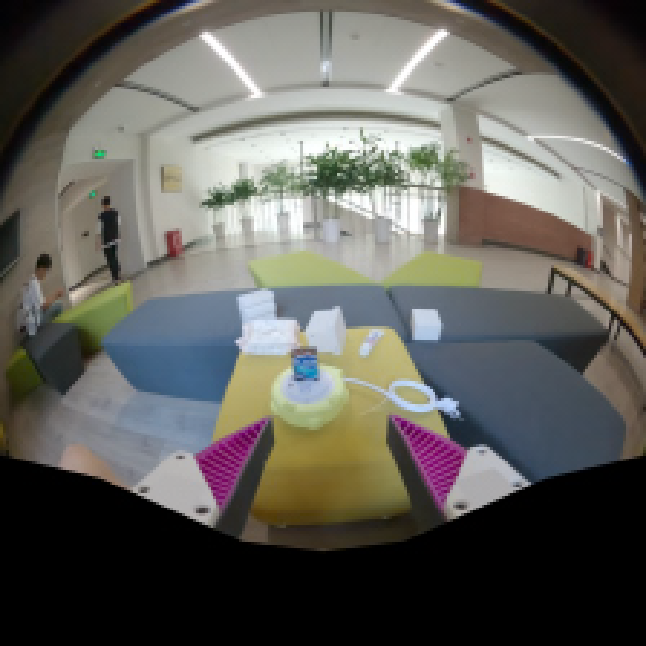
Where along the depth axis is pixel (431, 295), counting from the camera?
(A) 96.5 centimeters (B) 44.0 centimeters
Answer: (A) 96.5 centimeters
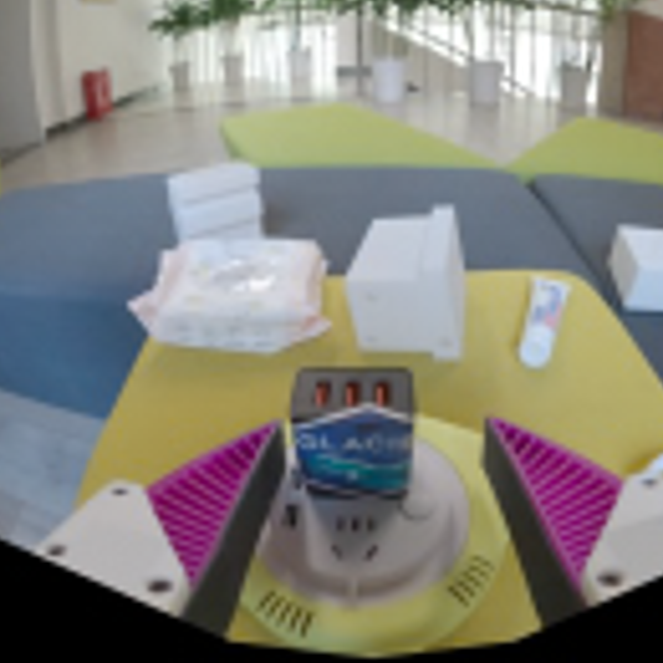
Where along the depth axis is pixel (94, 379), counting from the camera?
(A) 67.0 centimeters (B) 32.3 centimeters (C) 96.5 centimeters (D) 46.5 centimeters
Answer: (A) 67.0 centimeters
